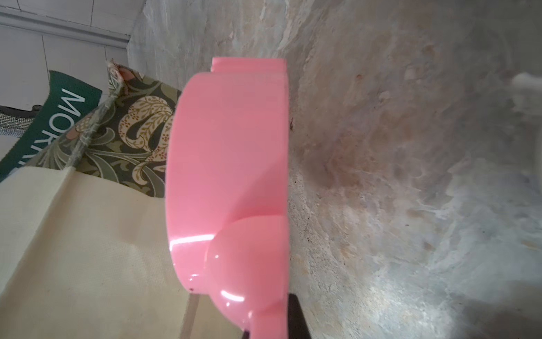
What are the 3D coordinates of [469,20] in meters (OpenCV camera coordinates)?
(0.094, -0.066, 0.107)

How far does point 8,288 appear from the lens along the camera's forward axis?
0.445 ft

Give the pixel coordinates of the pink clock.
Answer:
(228,186)

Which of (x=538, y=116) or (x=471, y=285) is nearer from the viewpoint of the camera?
(x=538, y=116)

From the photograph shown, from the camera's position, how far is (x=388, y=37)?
135 millimetres

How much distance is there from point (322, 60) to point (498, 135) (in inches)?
4.48

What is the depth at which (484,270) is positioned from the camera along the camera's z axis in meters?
0.112

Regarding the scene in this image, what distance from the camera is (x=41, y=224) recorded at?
15.2cm

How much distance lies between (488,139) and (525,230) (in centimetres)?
4.0

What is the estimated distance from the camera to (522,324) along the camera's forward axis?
0.103m

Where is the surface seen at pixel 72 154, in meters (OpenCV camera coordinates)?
(-0.144, -0.010, 0.174)

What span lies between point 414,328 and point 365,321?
3.5 centimetres

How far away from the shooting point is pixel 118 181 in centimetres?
18.1

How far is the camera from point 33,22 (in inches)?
22.54

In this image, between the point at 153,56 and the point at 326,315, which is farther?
the point at 153,56

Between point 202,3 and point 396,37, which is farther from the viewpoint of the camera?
point 202,3

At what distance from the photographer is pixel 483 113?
0.348 feet
